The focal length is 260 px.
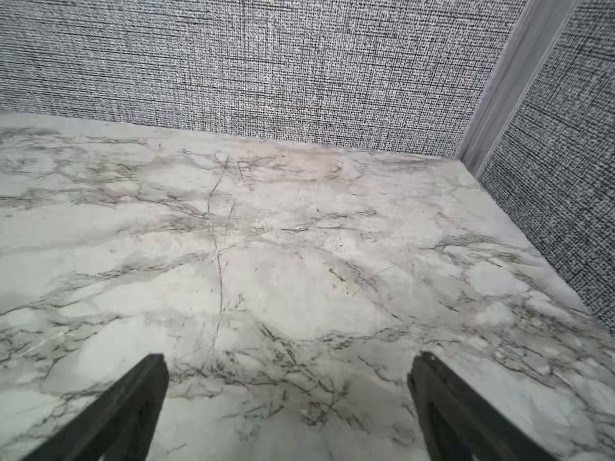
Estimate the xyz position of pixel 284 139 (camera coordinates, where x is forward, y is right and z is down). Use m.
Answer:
(0.476, -0.045, -0.159)

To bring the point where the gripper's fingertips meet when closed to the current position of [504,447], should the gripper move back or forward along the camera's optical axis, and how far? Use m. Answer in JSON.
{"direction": "back", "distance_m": 0.033}

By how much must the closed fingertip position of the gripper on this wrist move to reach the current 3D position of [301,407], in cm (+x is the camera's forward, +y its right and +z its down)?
(7.4, 0.2, 5.9)

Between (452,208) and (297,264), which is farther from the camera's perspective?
(452,208)

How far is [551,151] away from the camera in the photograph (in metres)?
0.362

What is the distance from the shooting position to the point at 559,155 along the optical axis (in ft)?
1.157

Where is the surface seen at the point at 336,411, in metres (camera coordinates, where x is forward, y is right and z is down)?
(0.172, 0.018, 0.109)

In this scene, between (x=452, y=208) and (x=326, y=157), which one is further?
(x=326, y=157)

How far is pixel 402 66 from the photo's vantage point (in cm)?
41.2

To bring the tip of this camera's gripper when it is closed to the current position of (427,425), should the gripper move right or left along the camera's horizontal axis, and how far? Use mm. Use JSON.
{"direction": "right", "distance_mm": 47}

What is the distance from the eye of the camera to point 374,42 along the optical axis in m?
0.392

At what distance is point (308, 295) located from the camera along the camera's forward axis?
0.233 metres

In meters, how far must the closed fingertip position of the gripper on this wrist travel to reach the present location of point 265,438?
0.093

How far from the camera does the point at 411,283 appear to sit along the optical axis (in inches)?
10.12

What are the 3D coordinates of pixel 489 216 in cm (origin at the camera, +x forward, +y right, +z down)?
(36.0, 23.9, -1.7)

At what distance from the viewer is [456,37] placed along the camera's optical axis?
0.392 m

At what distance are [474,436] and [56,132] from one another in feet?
2.115

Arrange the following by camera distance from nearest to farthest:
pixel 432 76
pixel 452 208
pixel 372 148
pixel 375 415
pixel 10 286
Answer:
pixel 375 415 → pixel 10 286 → pixel 452 208 → pixel 432 76 → pixel 372 148

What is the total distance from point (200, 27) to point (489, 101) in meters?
0.472

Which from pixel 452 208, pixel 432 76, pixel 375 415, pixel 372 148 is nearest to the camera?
pixel 375 415

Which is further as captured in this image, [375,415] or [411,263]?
[411,263]

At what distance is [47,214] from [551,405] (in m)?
0.486

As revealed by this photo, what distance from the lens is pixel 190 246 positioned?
260 millimetres

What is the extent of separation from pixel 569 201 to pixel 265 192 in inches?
14.78

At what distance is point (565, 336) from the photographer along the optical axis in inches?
9.25

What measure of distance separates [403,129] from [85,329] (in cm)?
50.3

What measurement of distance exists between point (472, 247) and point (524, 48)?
299 millimetres
